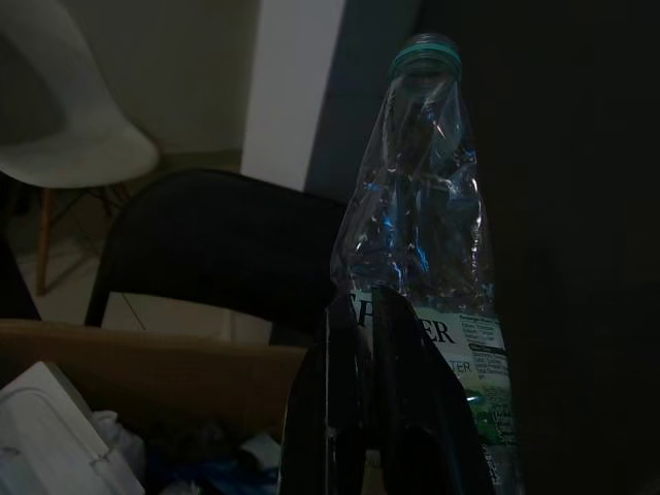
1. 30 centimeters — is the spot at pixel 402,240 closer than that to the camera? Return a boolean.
True
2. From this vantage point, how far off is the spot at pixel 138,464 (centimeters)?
41 centimeters.
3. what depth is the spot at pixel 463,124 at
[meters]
0.14 meters.
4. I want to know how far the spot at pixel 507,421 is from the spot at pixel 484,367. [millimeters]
14 millimeters.
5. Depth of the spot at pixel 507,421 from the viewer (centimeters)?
10 centimeters.
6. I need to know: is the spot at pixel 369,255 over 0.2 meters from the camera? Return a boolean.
False
